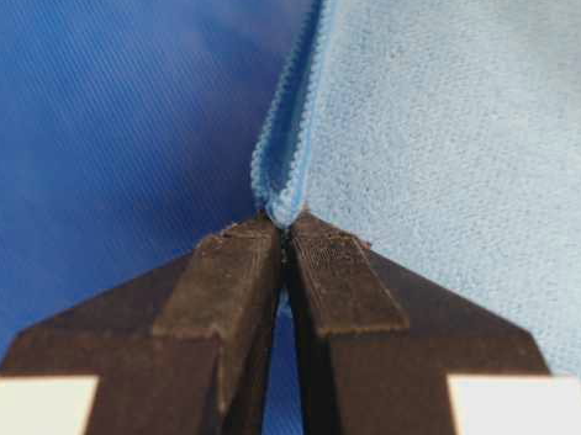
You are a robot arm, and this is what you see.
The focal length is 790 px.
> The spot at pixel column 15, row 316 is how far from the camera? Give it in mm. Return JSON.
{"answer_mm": 193}
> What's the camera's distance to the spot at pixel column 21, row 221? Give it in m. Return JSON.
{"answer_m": 0.202}
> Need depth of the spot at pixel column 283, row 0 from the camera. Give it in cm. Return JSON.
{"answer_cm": 21.7}
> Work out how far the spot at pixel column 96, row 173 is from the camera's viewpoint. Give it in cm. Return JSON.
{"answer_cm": 20.5}
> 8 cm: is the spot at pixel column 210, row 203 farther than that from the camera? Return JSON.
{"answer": true}
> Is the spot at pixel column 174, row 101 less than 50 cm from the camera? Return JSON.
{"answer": true}
